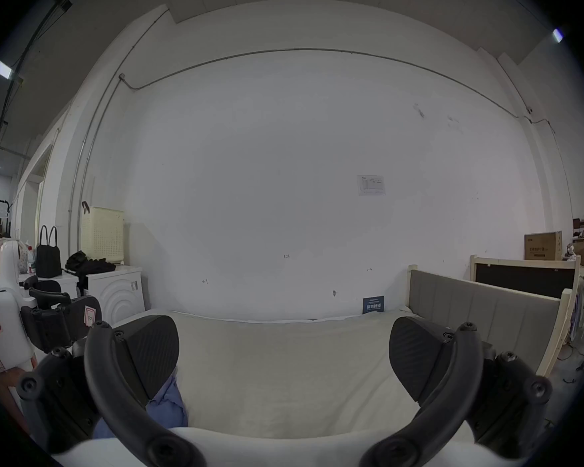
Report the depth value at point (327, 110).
1.41 m
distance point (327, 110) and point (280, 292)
1.56 m
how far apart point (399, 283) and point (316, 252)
0.72 m
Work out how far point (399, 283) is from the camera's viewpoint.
1.31 m
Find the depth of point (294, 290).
1.33 m
